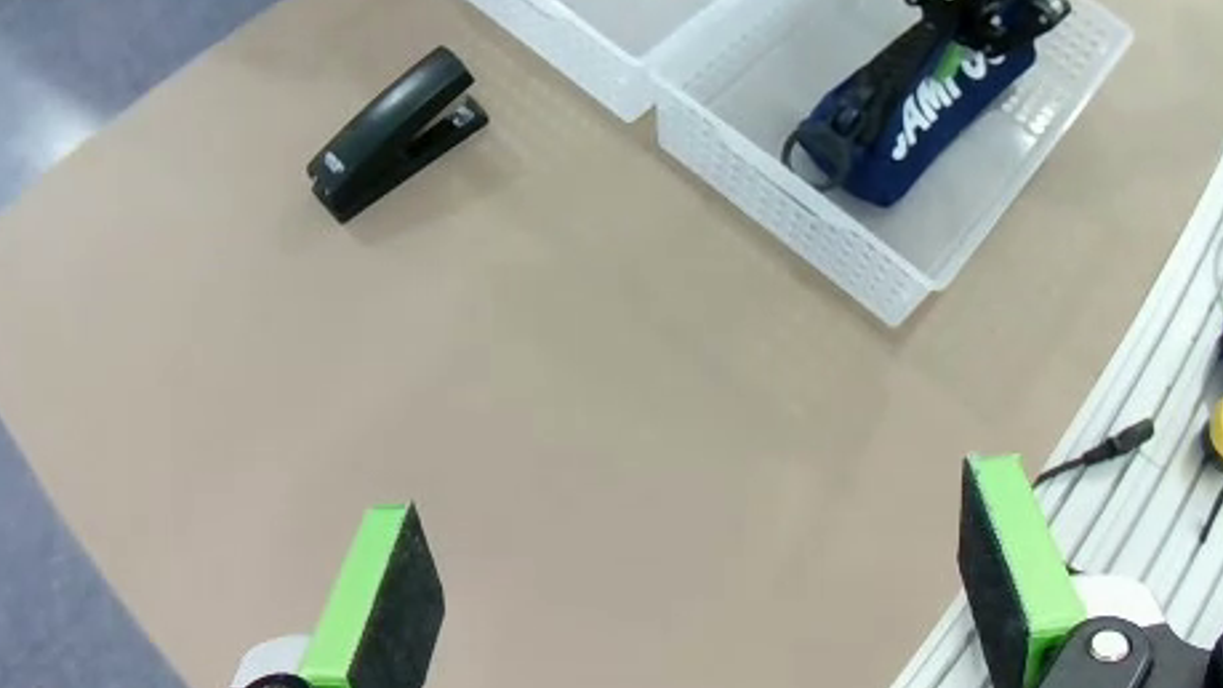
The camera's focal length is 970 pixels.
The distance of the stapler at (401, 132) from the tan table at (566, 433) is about 20cm.
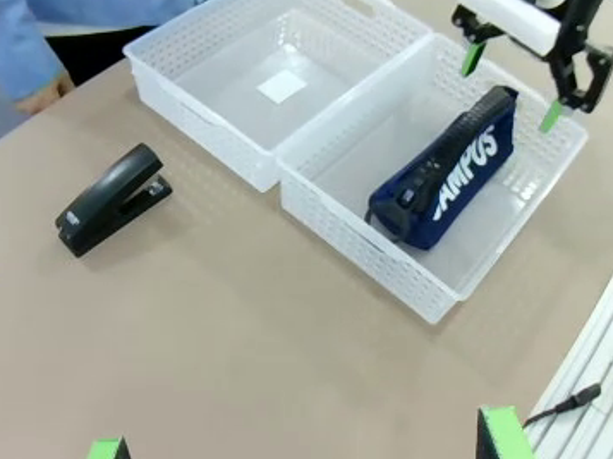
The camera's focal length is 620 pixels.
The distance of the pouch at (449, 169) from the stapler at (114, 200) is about 31cm.
